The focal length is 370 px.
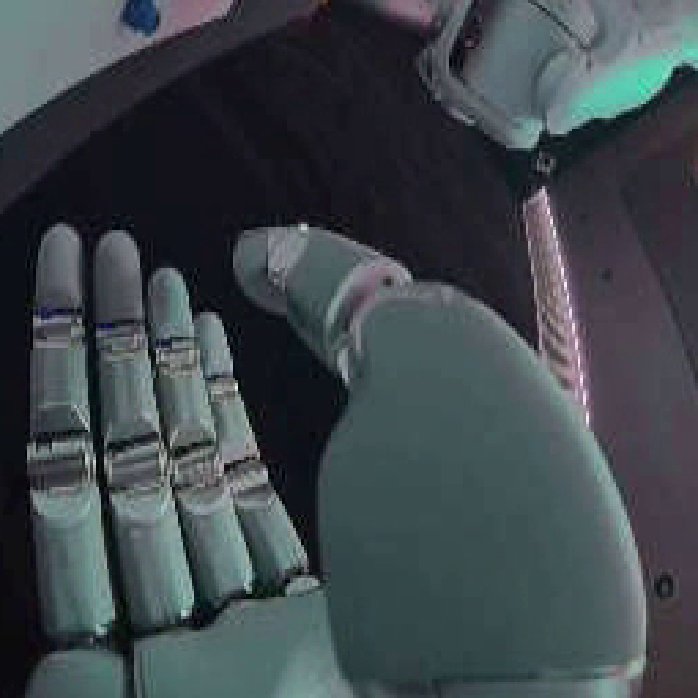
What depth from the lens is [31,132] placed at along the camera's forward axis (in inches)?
6.25

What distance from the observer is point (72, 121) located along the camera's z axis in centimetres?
18.9

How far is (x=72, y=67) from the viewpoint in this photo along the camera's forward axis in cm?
16.2

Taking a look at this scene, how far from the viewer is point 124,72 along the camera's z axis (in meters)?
0.229

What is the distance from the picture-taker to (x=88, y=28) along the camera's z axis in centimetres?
15.4
